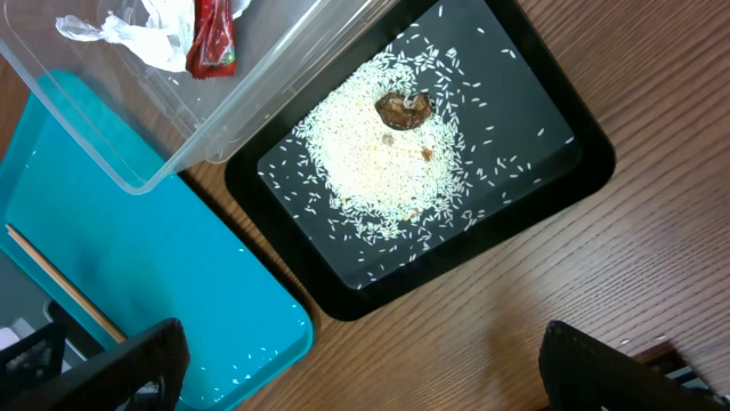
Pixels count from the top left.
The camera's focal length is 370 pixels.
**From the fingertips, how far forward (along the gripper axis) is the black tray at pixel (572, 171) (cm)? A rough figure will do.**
20 cm.

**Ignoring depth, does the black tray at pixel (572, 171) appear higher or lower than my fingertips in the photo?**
Higher.

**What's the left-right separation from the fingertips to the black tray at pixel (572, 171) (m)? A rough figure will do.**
Right by 0.16 m.

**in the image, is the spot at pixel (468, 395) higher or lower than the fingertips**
Lower.

